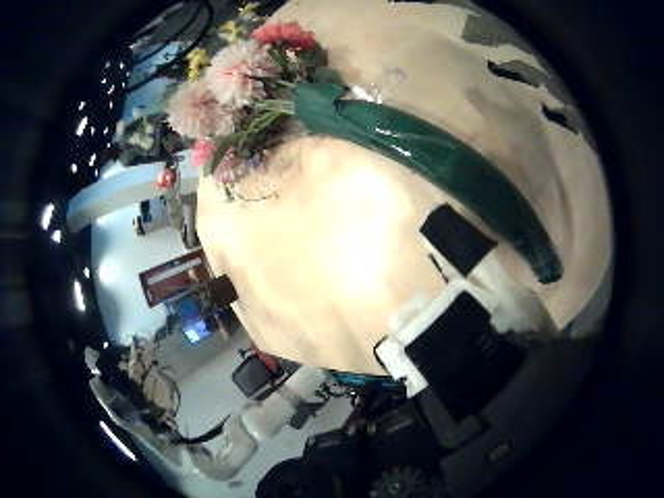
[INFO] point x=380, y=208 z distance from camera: 0.151m.
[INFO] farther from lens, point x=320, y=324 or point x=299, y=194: Point x=320, y=324.
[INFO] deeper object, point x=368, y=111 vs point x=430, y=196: Point x=430, y=196.
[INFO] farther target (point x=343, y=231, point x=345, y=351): Point x=345, y=351.
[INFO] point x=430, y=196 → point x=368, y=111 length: 0.088m.
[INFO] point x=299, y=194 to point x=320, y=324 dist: 0.232m.
